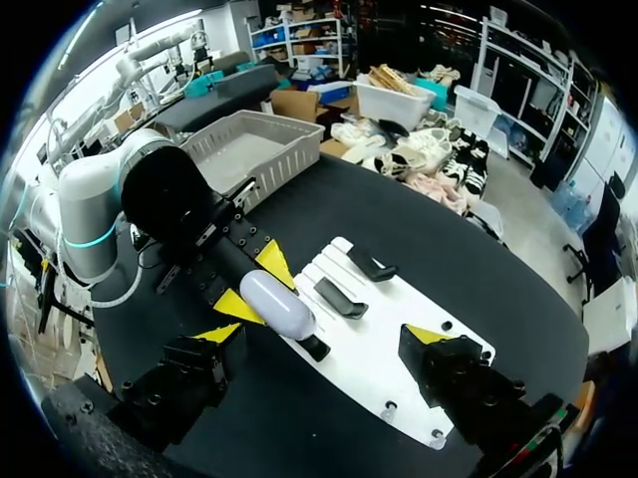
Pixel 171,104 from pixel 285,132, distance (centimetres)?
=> 259.8 centimetres
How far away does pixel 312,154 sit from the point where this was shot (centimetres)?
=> 40.6 centimetres
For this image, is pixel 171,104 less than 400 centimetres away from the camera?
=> Yep
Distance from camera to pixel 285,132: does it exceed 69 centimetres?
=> Nope
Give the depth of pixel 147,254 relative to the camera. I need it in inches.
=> 13.3 inches
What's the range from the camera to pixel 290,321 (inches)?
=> 4.2 inches
